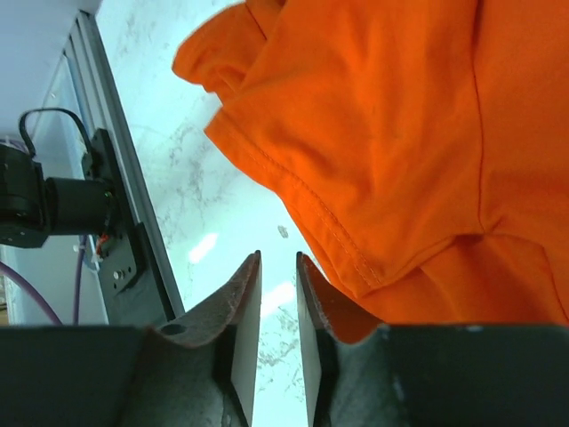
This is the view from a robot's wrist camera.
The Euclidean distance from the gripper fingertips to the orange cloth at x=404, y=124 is 3 inches.
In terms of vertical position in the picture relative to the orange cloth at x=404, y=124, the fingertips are further down.
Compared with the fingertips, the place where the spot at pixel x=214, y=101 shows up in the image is higher.
